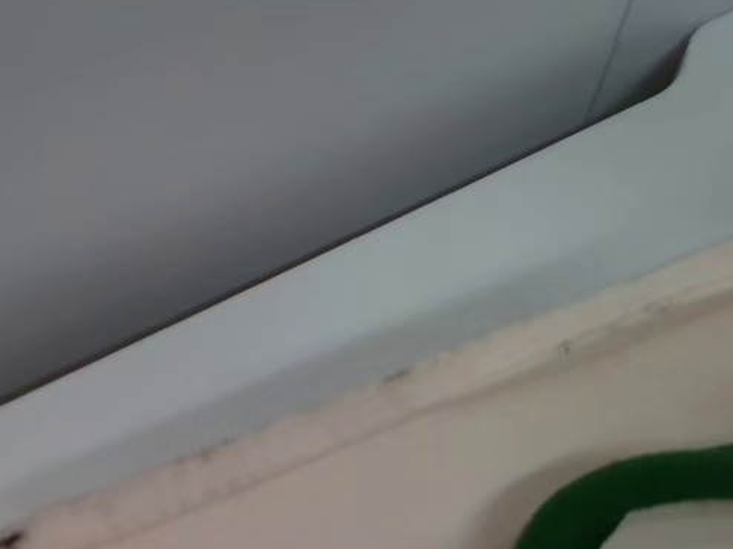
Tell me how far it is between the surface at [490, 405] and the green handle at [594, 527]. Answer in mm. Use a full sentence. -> distance from the surface at [490, 405] to the green handle at [594, 527] is roughly 37 mm
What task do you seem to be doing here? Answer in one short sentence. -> The task isn't clear from this close-up view.
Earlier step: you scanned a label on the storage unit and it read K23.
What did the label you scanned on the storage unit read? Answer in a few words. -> It read K23.
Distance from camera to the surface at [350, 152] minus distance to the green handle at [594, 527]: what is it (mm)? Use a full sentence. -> Along the optical axis, the surface at [350, 152] is offset behind the green handle at [594, 527] by 121 mm.
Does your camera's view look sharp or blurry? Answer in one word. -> Blurry
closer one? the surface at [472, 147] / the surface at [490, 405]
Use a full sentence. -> Of the surface at [472, 147] and the surface at [490, 405], the one in front from the camera's view is the surface at [490, 405].
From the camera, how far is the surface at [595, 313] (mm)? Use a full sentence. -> From the lens, the surface at [595, 313] is about 227 mm away.
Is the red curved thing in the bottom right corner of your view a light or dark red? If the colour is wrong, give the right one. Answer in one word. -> Green
